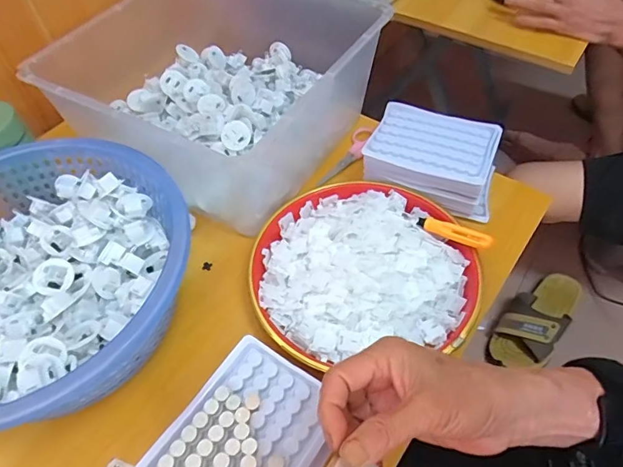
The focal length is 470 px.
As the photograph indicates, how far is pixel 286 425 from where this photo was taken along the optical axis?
33.4 cm

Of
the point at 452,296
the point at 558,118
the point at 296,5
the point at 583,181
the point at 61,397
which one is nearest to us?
the point at 61,397

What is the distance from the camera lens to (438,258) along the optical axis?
0.45 meters

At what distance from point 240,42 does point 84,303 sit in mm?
427

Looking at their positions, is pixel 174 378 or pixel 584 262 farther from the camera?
pixel 584 262

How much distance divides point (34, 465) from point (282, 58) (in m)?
0.53

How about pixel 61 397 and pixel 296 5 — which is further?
pixel 296 5

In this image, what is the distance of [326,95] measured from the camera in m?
0.58

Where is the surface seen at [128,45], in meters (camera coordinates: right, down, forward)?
(-0.264, -0.272, 0.673)

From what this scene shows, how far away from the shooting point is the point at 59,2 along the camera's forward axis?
0.61 meters

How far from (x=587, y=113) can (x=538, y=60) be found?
28.72 inches

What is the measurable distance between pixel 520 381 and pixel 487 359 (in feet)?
2.35

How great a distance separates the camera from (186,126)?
55.8 centimetres

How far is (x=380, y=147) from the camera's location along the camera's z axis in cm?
51.3

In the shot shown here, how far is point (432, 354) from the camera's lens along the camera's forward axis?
281 mm

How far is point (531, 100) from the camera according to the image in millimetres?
1359

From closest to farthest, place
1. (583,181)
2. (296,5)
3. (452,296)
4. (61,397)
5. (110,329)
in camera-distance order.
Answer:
(61,397) < (110,329) < (452,296) < (296,5) < (583,181)

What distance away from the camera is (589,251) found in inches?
39.17

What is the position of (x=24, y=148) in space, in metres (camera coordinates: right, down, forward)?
(-0.281, -0.083, 0.457)

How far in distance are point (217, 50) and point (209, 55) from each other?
0.01 metres

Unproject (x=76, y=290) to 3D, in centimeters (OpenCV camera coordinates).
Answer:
(-21.0, 5.1, 41.7)

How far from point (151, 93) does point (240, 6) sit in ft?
0.55
